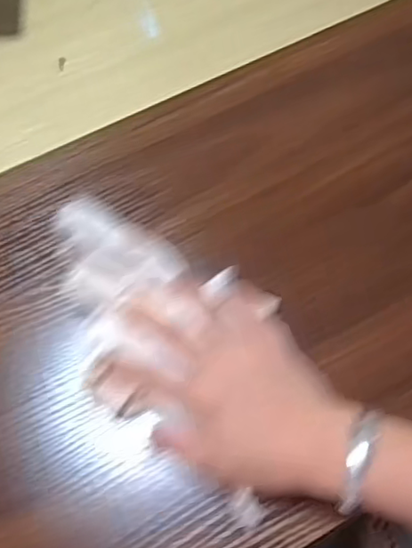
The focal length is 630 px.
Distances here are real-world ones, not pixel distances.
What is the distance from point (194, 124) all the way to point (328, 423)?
27.3 cm

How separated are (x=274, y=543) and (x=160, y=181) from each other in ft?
0.917

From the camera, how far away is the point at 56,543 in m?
0.399

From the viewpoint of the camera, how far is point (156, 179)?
504 mm

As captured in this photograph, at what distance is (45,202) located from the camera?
19.59 inches

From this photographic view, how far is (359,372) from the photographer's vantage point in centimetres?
47.3

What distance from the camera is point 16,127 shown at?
2.019 ft

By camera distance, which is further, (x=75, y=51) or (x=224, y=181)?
(x=75, y=51)

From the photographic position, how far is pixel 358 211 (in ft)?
1.623

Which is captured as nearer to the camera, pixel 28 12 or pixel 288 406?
pixel 288 406

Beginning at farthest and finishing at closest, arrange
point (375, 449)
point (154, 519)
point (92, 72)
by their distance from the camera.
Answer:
point (92, 72) → point (154, 519) → point (375, 449)

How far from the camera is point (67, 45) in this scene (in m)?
0.652

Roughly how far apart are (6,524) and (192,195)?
10.64 inches

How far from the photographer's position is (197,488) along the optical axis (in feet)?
1.317

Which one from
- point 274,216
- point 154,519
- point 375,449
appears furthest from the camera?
point 274,216

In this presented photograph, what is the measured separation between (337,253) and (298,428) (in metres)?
0.167

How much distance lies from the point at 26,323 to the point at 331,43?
351 mm

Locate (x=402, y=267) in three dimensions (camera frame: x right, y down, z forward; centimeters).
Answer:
(15.3, -0.5, 48.4)

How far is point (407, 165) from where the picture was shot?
1.651 feet

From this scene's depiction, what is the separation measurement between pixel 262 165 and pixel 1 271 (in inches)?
8.64

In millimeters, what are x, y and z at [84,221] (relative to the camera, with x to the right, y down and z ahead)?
(-86, -37, 448)

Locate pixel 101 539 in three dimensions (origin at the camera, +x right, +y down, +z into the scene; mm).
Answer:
(-66, 170, 400)

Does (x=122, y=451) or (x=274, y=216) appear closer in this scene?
(x=122, y=451)
